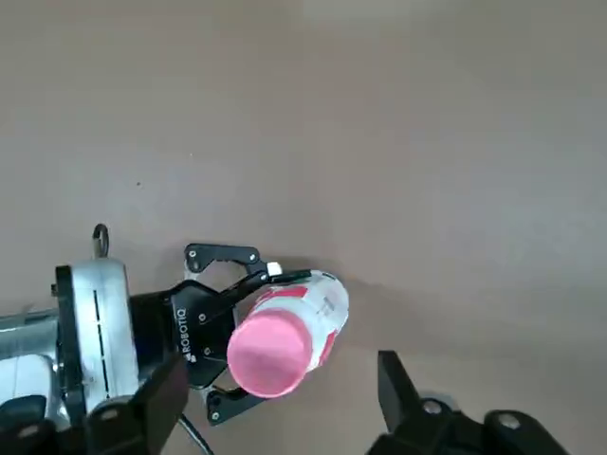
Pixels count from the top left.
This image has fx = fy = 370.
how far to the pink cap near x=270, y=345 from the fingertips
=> ~0.021 meters
